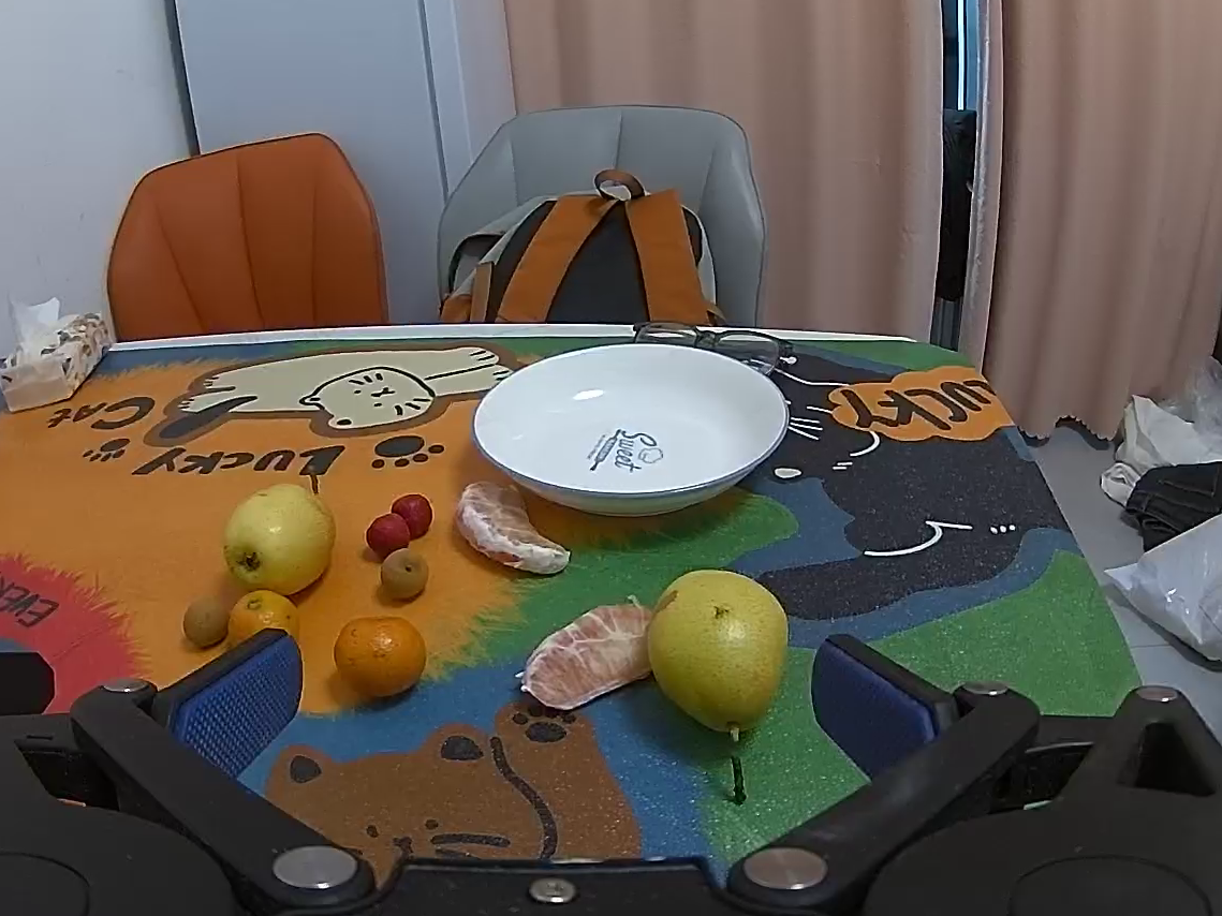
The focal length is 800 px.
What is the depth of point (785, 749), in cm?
32.4
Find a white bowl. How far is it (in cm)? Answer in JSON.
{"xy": [632, 425], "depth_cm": 57.2}
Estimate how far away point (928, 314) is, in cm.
174.4
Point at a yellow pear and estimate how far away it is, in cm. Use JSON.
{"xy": [718, 650], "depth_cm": 31.5}
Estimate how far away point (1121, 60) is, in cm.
129.9
